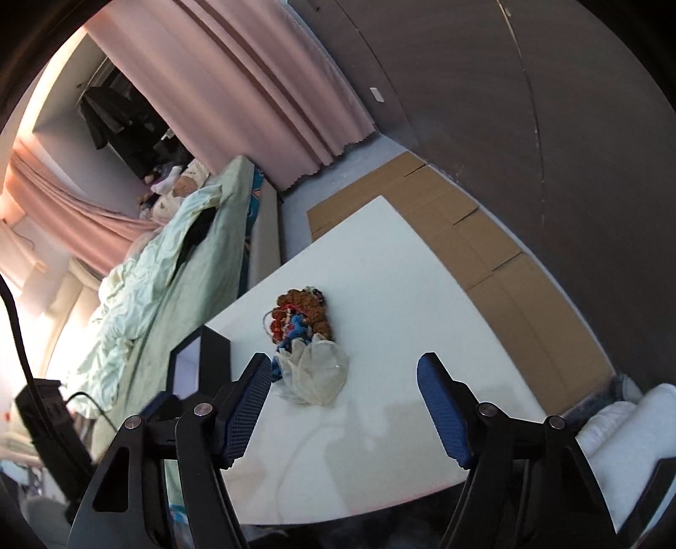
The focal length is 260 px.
Q1. Estimate depth: pixel (130,177). [cm] Reply in plain English.
A1. I'd say 178.7 cm.

Q2. distance pixel (481,317) and pixel (150,328)
[cm] Reply in plain English.
A2. I get 90.8 cm.

Q3. Distance, pixel (279,386) to pixel (130,177) in cm? Reply in plain English.
A3. 285.3 cm

